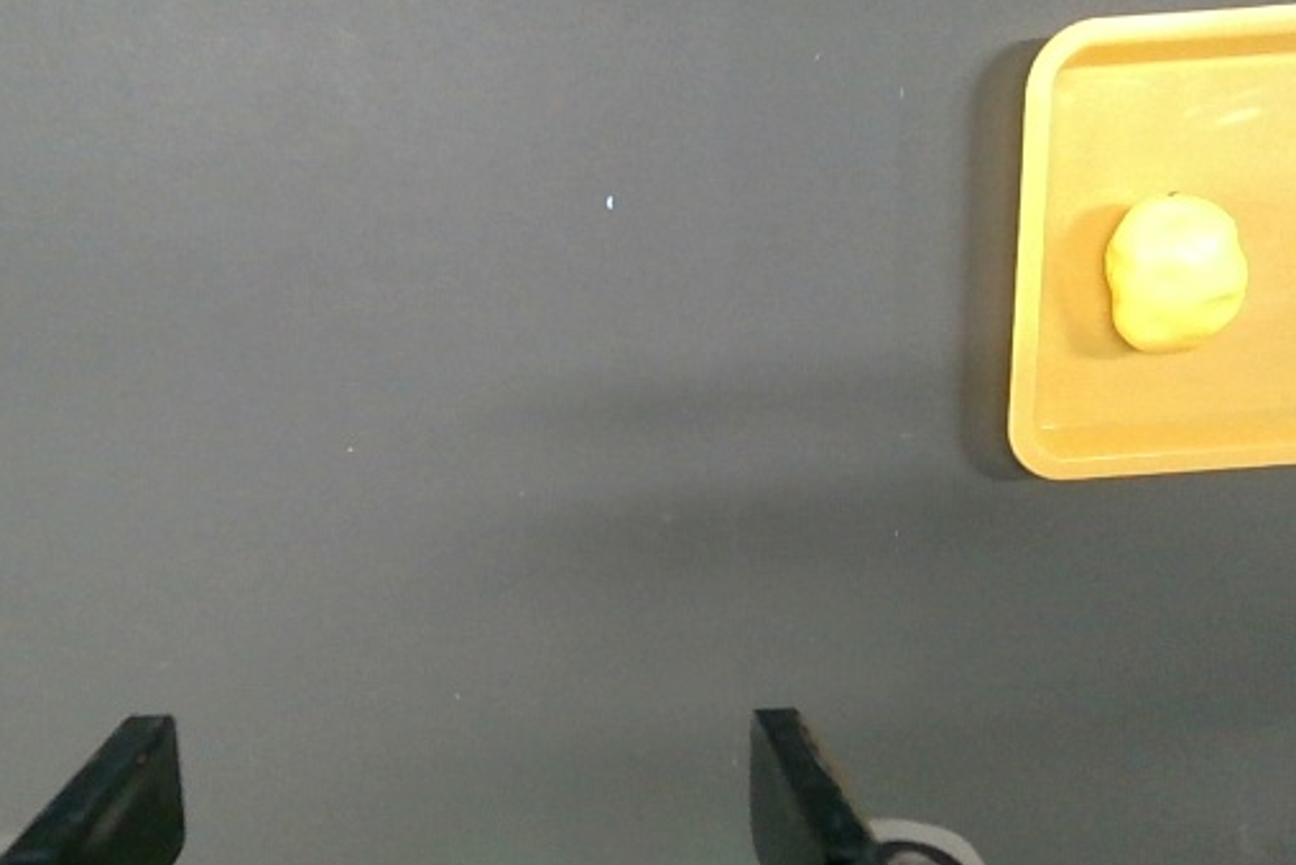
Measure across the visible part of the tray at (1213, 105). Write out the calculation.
Physical size ~ 26.8 cm
Opposite edges: (1174, 14), (1174, 470)
Apparent size = 470 - 14 = 456 px
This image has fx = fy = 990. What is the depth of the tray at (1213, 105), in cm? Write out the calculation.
Distance from the camera = focal length * physical size / apparent size = 990 * 26.8 / 456 = 58.2 cm
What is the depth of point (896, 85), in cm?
56.6
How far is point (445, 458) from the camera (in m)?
0.622
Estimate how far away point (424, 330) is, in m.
0.602
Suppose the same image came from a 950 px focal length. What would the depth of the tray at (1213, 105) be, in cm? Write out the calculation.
Distance from the camera = focal length * physical size / apparent size = 950 * 26.8 / 456 = 55.8 cm
